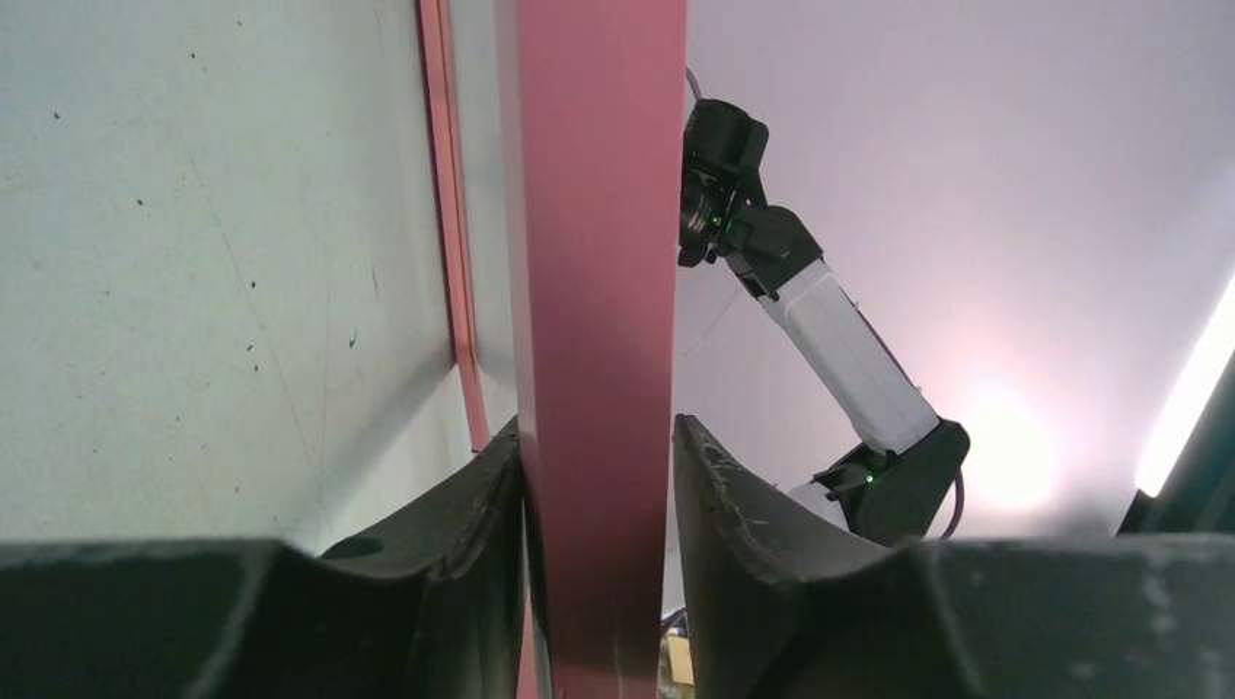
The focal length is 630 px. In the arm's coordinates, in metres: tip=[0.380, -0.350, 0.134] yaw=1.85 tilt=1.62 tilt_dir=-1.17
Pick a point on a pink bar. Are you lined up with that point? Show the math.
Pink bar: at (589, 54)
Where the gripper would land, going straight down: (83, 450)
Offset right in the picture ~ 0.015 m
Offset up in the picture ~ -0.090 m, ignoring height (the point only appears above the landing spot because of the viewpoint)
Picture right, in the arm's axes = (cos(yaw), sin(yaw)) = (cos(1.85), sin(1.85)) = (-0.276, 0.961)
Picture up, in the arm's axes = (-sin(yaw), cos(yaw)) = (-0.961, -0.276)
Move = offset right * picture right + offset up * picture up = 0.015 * (-0.276, 0.961) + (-0.090) * (-0.961, -0.276) = (0.082, 0.039) m
Goal = tip + move = (0.380, -0.350) + (0.082, 0.039) = (0.462, -0.311) m
Distance to move = sqrt(0.082**2 + 0.039**2) = 0.091 m
Lined up (within 0.02 m)? 0.091 >= 0.02, so no
